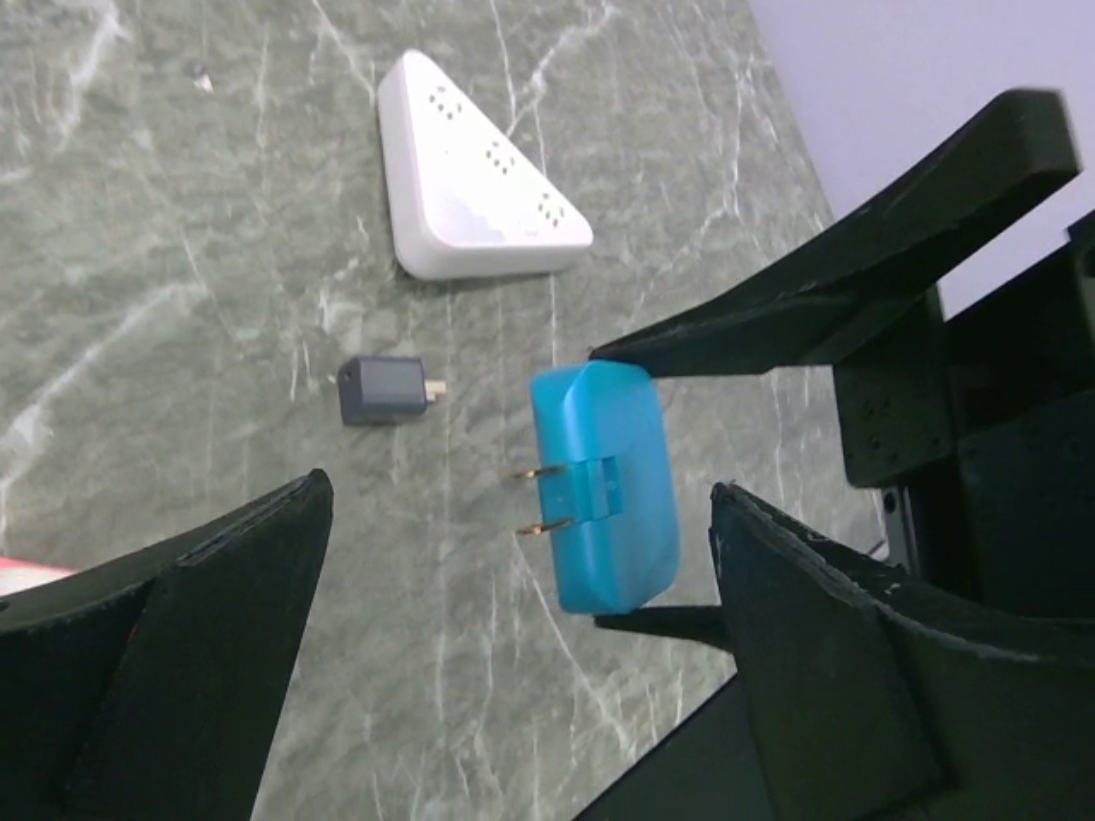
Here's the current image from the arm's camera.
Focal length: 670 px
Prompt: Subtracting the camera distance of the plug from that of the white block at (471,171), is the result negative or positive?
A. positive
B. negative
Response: A. positive

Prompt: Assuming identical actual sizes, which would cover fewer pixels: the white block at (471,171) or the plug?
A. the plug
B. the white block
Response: B. the white block

